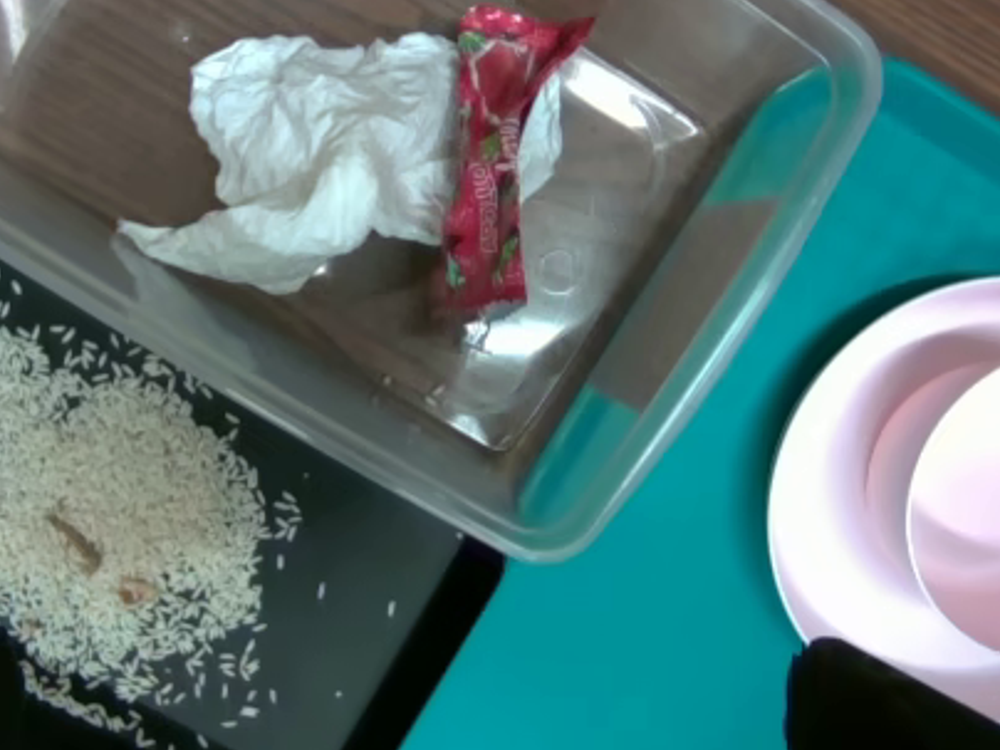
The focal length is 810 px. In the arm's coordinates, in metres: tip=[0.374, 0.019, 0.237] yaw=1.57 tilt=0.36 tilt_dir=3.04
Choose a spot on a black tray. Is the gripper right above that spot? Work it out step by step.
Black tray: at (375, 548)
Where the gripper would land: (386, 441)
Gap right in the image ≈ -0.004 m
Gap up in the image ≈ -0.060 m
Image right, in the arm's axes = (cos(yaw), sin(yaw)) = (cos(1.57), sin(1.57)) = (0.001, 1.000)
Image up, in the arm's axes = (-sin(yaw), cos(yaw)) = (-1.000, 0.001)
Move = gap right * image right + gap up * image up = -0.004 * (0.001, 1.000) + (-0.060) * (-1.000, 0.001) = (0.060, -0.004) m
Target = tip + move = (0.374, 0.019) + (0.060, -0.004) = (0.434, 0.015) m
Distance to move = sqrt(0.060^2 + (-0.004)^2) = 0.060 m
Lined up (within 0.02 m)? 0.060 >= 0.02, so no
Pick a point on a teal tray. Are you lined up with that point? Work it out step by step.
Teal tray: at (600, 719)
Where the gripper would land: (386, 441)
Gap right in the image ≈ 0.096 m
Gap up in the image ≈ -0.137 m
Image right, in the arm's axes = (cos(yaw), sin(yaw)) = (cos(1.57), sin(1.57)) = (0.001, 1.000)
Image up, in the arm's axes = (-sin(yaw), cos(yaw)) = (-1.000, 0.001)
Move = gap right * image right + gap up * image up = 0.096 * (0.001, 1.000) + (-0.137) * (-1.000, 0.001) = (0.137, 0.096) m
Target = tip + move = (0.374, 0.019) + (0.137, 0.096) = (0.511, 0.115) m
Distance to move = sqrt(0.137^2 + 0.096^2) = 0.167 m
Lined up (within 0.02 m)? 0.167 >= 0.02, so no
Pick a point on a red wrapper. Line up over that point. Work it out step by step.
Red wrapper: at (513, 45)
Where the gripper would land: (386, 441)
Gap right in the image ≈ 0.046 m
Gap up in the image ≈ 0.140 m
Image right, in the arm's axes = (cos(yaw), sin(yaw)) = (cos(1.57), sin(1.57)) = (0.001, 1.000)
Image up, in the arm's axes = (-sin(yaw), cos(yaw)) = (-1.000, 0.001)
Move = gap right * image right + gap up * image up = 0.046 * (0.001, 1.000) + 0.140 * (-1.000, 0.001) = (-0.140, 0.046) m
Target = tip + move = (0.374, 0.019) + (-0.140, 0.046) = (0.234, 0.065) m
Distance to move = sqrt((-0.140)^2 + 0.046^2) = 0.147 m
Lined up before the move (within 0.02 m)? 0.147 >= 0.02, so no
